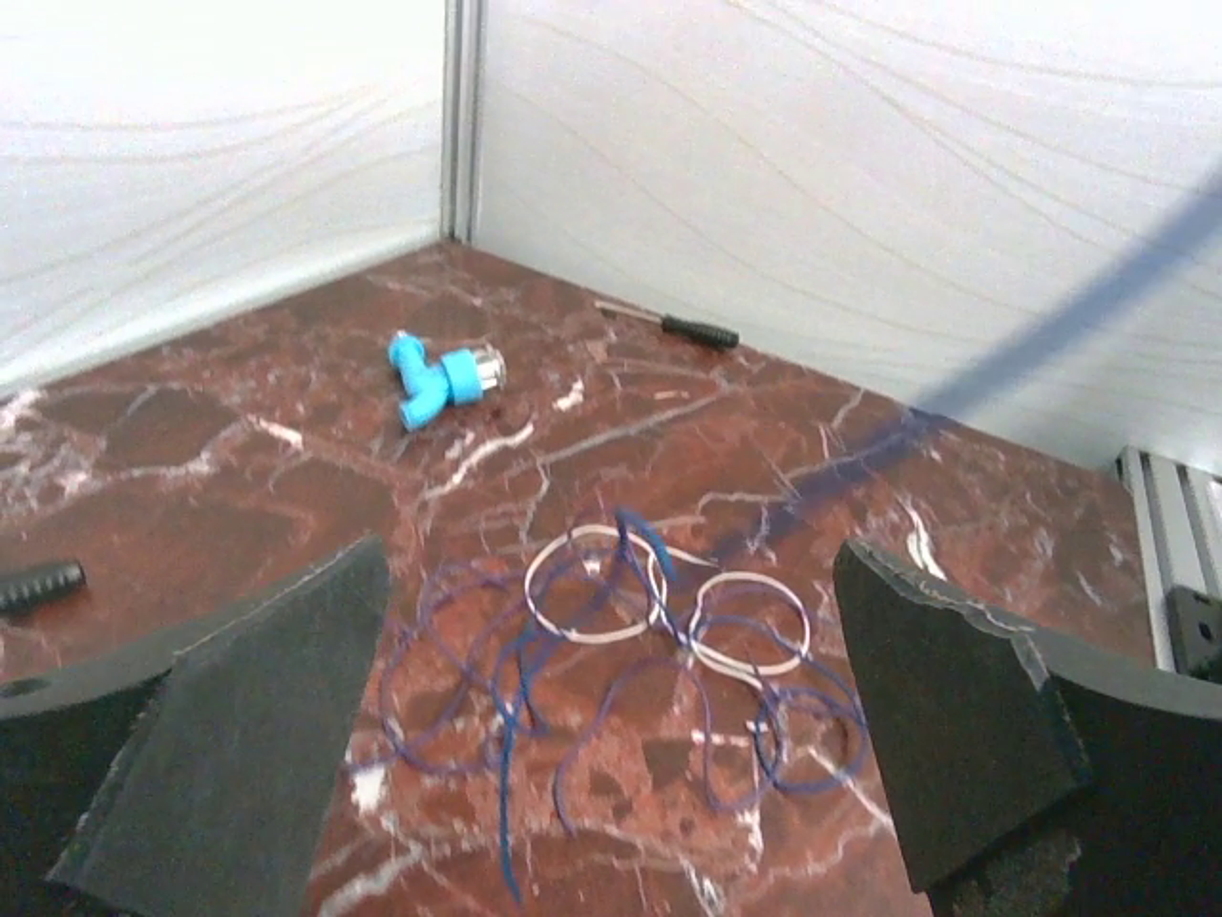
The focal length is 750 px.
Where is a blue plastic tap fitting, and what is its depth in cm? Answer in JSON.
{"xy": [461, 377], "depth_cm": 53.0}
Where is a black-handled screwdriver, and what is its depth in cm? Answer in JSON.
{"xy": [711, 335], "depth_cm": 68.3}
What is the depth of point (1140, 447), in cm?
65.5
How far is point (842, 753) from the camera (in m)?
0.35
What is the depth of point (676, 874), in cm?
29.8
